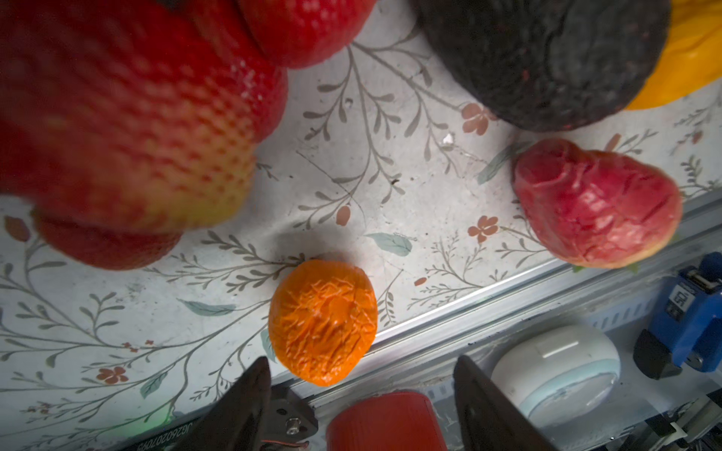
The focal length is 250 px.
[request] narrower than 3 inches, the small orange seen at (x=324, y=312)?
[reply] Yes.
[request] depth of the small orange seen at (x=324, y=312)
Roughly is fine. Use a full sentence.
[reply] The z-distance from the camera to the small orange seen at (x=324, y=312) is 11 centimetres.
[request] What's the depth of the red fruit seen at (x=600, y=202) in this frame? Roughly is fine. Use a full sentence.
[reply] Relative to the camera, the red fruit seen at (x=600, y=202) sits at a depth of 10 centimetres.
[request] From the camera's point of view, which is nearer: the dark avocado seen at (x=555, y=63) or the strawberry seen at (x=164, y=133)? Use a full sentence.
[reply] Of the dark avocado seen at (x=555, y=63) and the strawberry seen at (x=164, y=133), the lower depth value goes to the strawberry.
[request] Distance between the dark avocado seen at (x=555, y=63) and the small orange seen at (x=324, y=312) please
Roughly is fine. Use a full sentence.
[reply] The real-world distance between the dark avocado seen at (x=555, y=63) and the small orange seen at (x=324, y=312) is approximately 11 centimetres.
